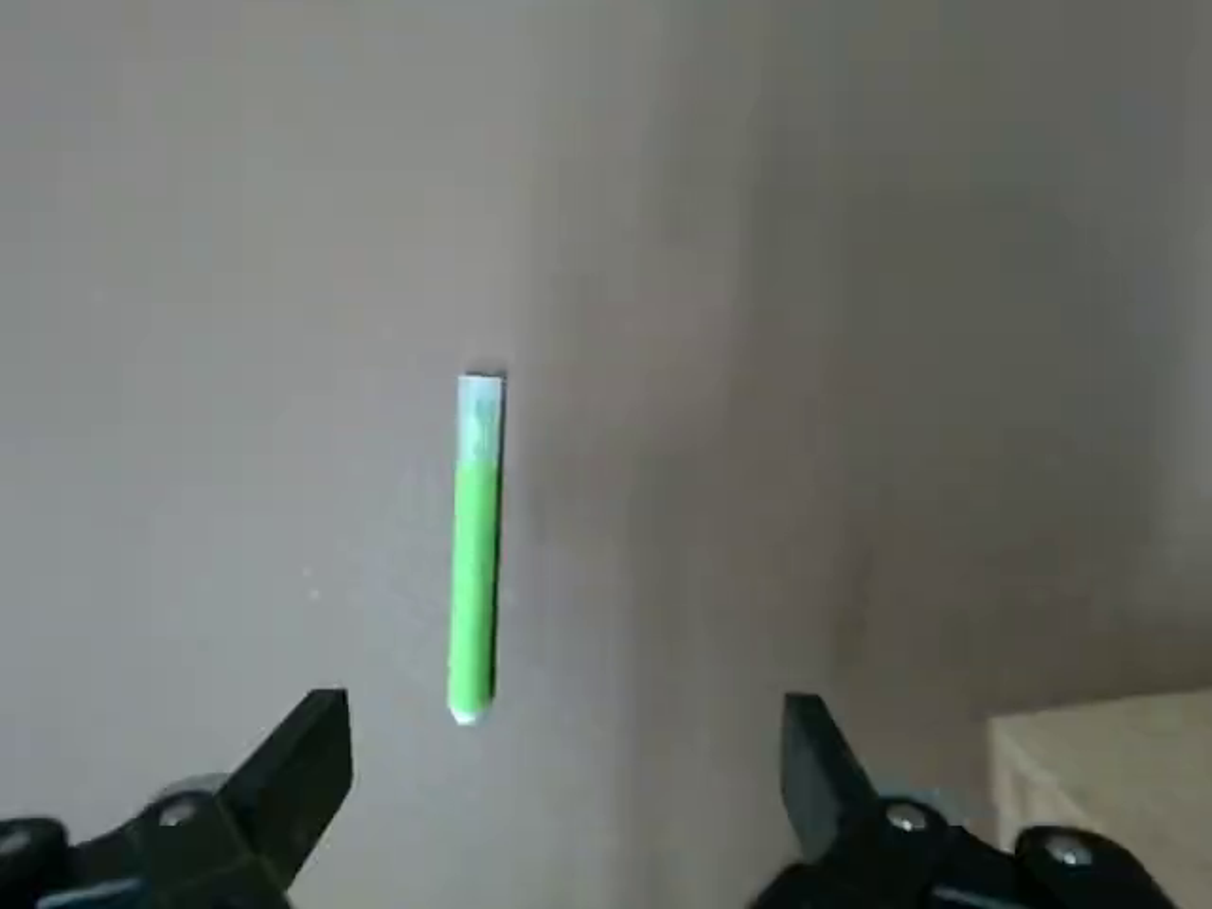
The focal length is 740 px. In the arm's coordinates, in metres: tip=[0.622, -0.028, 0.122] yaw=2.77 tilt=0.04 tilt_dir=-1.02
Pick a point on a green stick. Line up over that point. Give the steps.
Green stick: pixel (481, 392)
Spot straight below the gripper: (601, 569)
Gap right in the image ≈ -0.042 m
Gap up in the image ≈ 0.065 m
Image right, in the arm's axes = (cos(yaw), sin(yaw)) = (cos(2.77), sin(2.77)) = (-0.932, 0.363)
Image up, in the arm's axes = (-sin(yaw), cos(yaw)) = (-0.363, -0.932)
Move = gap right × image right + gap up × image up = -0.042 × (-0.932, 0.363) + 0.065 × (-0.363, -0.932) = (0.016, -0.076) m
Target = tip + move = (0.622, -0.028) + (0.016, -0.076) = (0.638, -0.104) m
Length of the move = √(0.016² + (-0.076)²) = 0.078 m
Lined up to begin with (within 0.02 m)? 0.078 ≥ 0.02, so no
